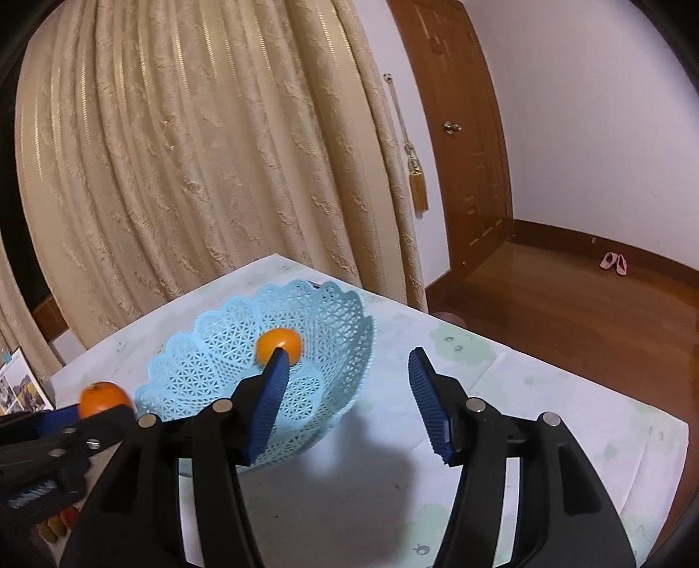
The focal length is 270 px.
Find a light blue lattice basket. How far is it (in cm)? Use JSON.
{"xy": [202, 365], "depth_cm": 23.8}
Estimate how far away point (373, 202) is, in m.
0.855
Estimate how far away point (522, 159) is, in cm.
161.9
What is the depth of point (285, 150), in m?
0.706
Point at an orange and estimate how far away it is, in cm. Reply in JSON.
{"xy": [282, 338], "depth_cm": 23.8}
